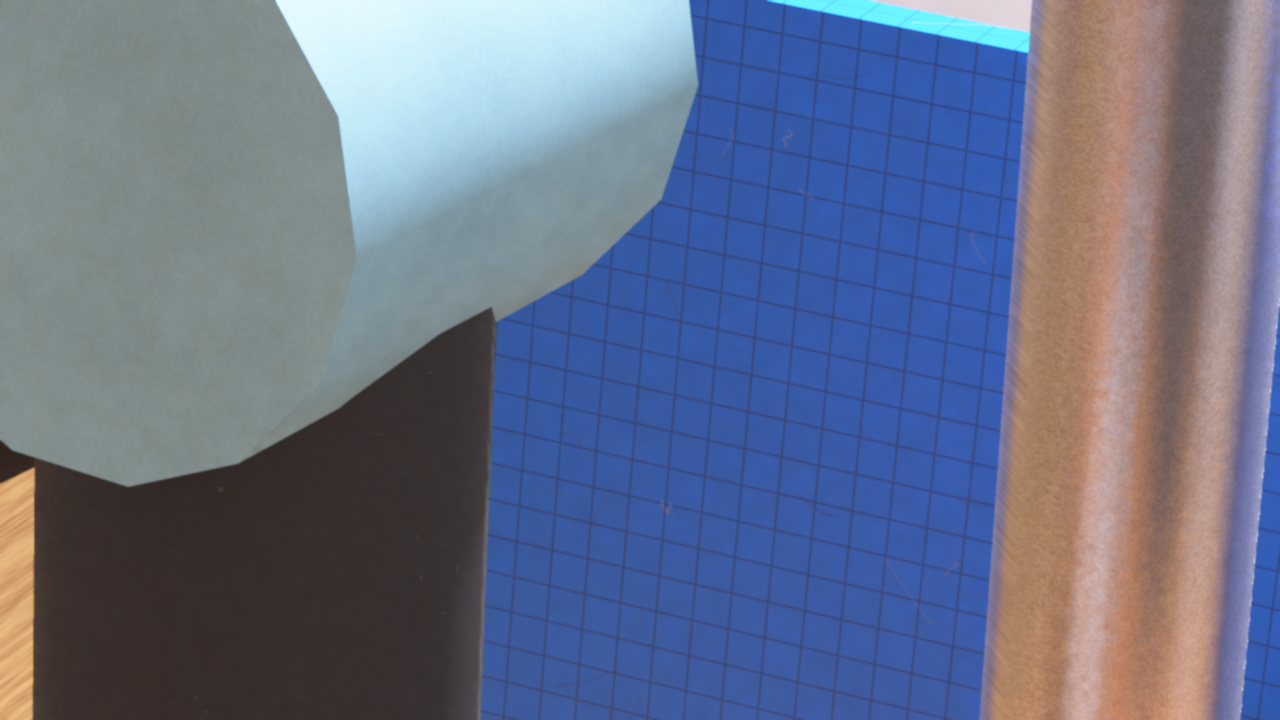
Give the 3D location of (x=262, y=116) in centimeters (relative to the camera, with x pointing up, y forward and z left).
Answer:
(3.5, 78.4, 5.4)

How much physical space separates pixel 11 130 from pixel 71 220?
0.053 feet

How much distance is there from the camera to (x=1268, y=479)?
1736 millimetres

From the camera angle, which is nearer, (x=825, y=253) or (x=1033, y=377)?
(x=1033, y=377)

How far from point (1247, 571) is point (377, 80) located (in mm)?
765

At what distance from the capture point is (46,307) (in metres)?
0.814

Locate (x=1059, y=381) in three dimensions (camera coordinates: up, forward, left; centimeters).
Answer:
(-0.6, 148.3, -11.4)

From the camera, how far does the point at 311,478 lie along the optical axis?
0.831 metres

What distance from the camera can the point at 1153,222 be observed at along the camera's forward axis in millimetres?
1454

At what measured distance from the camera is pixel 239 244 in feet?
2.602

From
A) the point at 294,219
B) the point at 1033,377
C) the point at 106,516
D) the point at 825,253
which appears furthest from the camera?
the point at 825,253

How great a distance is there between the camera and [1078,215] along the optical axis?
1.462 metres

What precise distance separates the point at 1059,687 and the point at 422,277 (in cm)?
73.0

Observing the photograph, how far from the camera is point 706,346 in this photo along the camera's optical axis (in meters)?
1.800

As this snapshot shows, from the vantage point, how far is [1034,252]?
1479 mm

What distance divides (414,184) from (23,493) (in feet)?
11.348

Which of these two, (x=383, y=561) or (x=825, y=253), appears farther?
(x=825, y=253)

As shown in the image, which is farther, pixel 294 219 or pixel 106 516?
pixel 106 516

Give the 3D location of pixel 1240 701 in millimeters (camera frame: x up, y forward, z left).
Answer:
(-96, 1536, -170)

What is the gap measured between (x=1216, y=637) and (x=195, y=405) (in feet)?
2.446

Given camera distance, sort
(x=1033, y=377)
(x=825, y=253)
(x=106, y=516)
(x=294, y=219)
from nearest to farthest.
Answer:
(x=294, y=219)
(x=106, y=516)
(x=1033, y=377)
(x=825, y=253)

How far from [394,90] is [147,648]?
107 millimetres

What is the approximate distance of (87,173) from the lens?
2.635 feet
